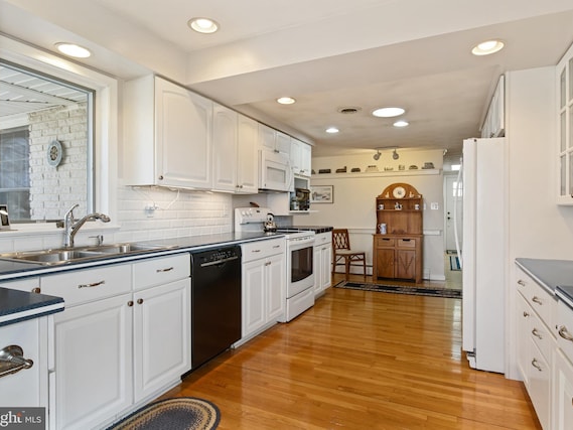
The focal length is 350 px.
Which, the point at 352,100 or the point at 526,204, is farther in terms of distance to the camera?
the point at 352,100

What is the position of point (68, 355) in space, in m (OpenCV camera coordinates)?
(-1.00, 0.65, 1.64)

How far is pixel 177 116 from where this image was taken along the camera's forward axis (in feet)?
9.10

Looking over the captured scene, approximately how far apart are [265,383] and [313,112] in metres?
2.76

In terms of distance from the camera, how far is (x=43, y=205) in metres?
2.30

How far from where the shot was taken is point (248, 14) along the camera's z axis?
2.19 metres

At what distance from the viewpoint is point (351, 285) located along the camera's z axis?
5.49 meters

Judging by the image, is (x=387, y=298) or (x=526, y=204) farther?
(x=387, y=298)

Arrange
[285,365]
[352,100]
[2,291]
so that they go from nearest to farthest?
1. [2,291]
2. [285,365]
3. [352,100]

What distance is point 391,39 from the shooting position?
2.03 meters

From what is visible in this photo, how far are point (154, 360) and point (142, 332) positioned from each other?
0.21 m

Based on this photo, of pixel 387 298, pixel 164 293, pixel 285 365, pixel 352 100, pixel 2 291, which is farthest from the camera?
pixel 387 298

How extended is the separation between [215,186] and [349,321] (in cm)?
198

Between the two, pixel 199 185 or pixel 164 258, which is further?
pixel 199 185

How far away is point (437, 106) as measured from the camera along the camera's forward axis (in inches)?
142

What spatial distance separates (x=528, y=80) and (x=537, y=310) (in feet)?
5.24

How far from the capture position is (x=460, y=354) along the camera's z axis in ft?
9.25

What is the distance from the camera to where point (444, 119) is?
4.09m

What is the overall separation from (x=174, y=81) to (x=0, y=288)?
6.64 ft

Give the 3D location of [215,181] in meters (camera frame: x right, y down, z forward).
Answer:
(-0.65, -0.30, 3.21)

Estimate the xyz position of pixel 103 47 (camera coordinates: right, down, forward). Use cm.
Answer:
(-110, -101, 215)

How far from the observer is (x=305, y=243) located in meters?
4.06

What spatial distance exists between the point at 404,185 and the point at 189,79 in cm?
443
